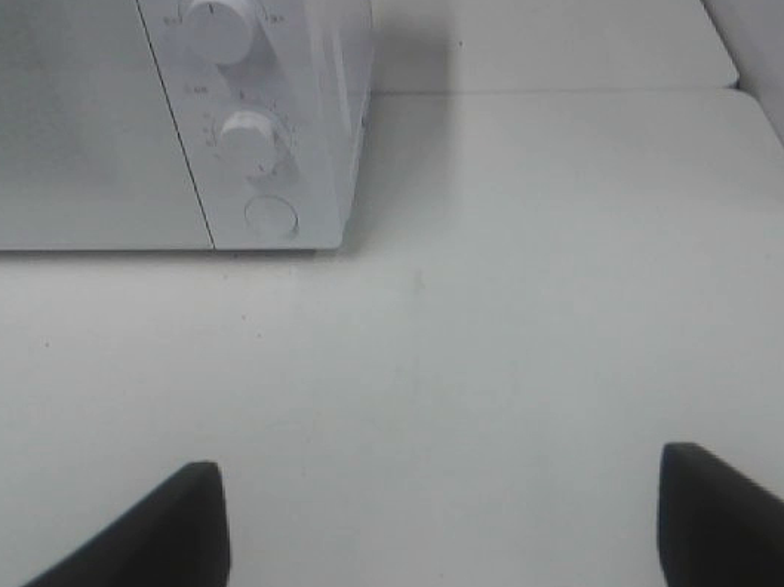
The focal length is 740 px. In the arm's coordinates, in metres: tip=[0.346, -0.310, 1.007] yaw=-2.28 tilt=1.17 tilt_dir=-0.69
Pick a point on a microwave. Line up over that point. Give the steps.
Microwave: pixel (150, 113)
Where the gripper would land: below the image
Offset right in the image ≈ -0.169 m
Offset up in the image ≈ 0.345 m
Image right, in the arm's axes = (cos(yaw), sin(yaw)) = (cos(-2.28), sin(-2.28)) = (-0.651, -0.759)
Image up, in the arm's axes = (-sin(yaw), cos(yaw)) = (0.759, -0.651)
Move = offset right · image right + offset up · image up = -0.169 · (-0.651, -0.759) + 0.345 · (0.759, -0.651) = (0.372, -0.096) m
Goal = tip + move = (0.346, -0.310) + (0.372, -0.096) = (0.718, -0.406) m
Distance to move = √(0.372² + (-0.096)²) = 0.384 m
Lined up before the move (within 0.02 m)? 0.384 ≥ 0.02, so no
